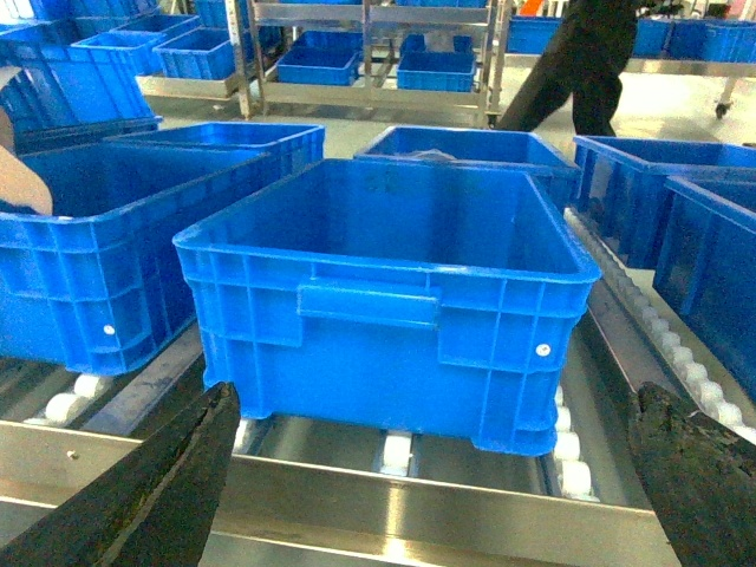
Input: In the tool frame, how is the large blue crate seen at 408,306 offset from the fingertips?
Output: Right: 0.5 centimetres, down: 10.1 centimetres, forward: 20.2 centimetres.
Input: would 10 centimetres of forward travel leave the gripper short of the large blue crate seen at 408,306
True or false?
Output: True.
